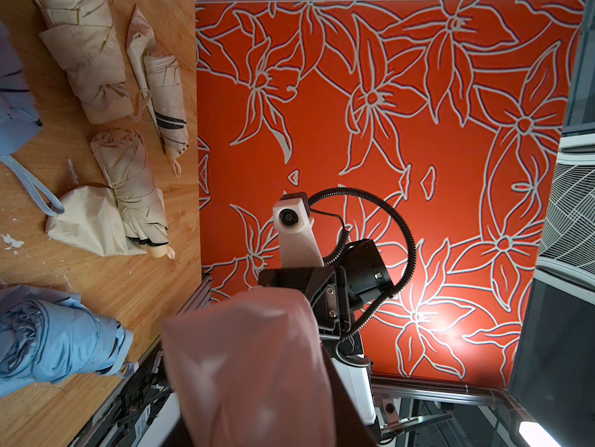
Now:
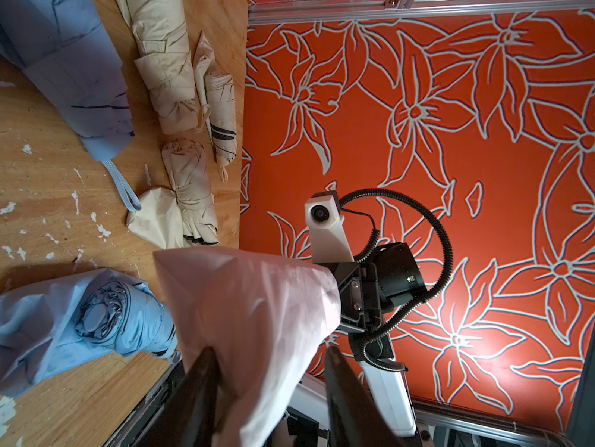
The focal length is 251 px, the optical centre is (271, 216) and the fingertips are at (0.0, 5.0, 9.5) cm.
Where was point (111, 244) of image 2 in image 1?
[26, 256]
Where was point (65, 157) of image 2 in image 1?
out of view
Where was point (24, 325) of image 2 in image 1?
out of view
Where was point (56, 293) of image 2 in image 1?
out of view
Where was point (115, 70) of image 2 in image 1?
out of view
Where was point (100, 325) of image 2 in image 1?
[6, 356]
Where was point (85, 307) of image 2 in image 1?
out of view
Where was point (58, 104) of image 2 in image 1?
out of view
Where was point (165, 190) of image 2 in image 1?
[94, 189]
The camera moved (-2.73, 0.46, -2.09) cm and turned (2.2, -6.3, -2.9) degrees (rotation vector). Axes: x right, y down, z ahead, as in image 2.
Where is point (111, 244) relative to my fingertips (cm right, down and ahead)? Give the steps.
Match in image 1: (26, 256)
Lens distortion: small
With the camera's turn undone = (26, 256) rotated by (-2.2, 6.3, 2.9) degrees = (72, 251)
Disparity in x = 72 − 111 = -39 px
Pixels from centre = 72 − 271 = -199 px
Depth = (focal length × move right − pixels from centre × move ahead) / disparity = (251 × (-2.73) − (-199) × (-2.09)) / (-39) = (-685.23 − 415.91) / (-39) = -1101.14 / (-39) = 28.2 cm
Right of the camera = (x − centre x) × depth / focal length = (111 − 271) × 28.2 / 251 = -18.0 cm
Down from the camera = (y − centre y) × depth / focal length = (244 − 216) × 28.2 / 251 = 3.1 cm
Offset = (right, down, depth) − fingertips = (-18.0, 3.1, 28.2) − (0.0, 5.0, 9.5) = (-18.0, -1.9, 18.7) cm
If I closed now, would that point be between the fingertips? no
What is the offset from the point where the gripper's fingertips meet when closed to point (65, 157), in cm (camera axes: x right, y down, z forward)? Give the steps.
Match in image 1: out of view, so can't triangulate
Depth ≈ 22.5 cm
Right of the camera ≈ -18.6 cm
Down from the camera ≈ -5.0 cm
Offset = (right, down, depth) − fingertips = (-18.6, -5.0, 22.5) − (0.0, 5.0, 9.5) = (-18.6, -10.0, 13.0) cm
If I closed now, would that point be between the fingertips? no
